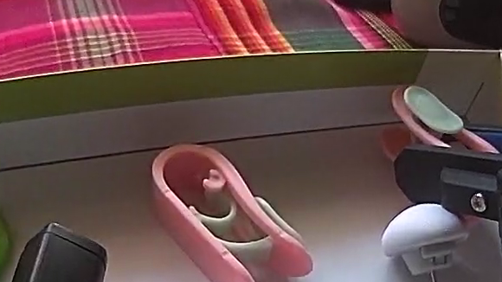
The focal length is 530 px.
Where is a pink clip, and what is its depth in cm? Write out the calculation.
Position in the image: (215, 218)
Edge pixels: (157, 155), (262, 266)
Apparent size = √((262 − 157)² + (266 − 155)²) = 153 px
True size ≈ 4.1 cm
Distance = focal length × true size ÷ apparent size = 530 × 4.1 ÷ 153 = 14.2 cm
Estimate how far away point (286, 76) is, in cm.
16.0
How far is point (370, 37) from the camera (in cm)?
23.6
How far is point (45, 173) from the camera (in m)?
0.157
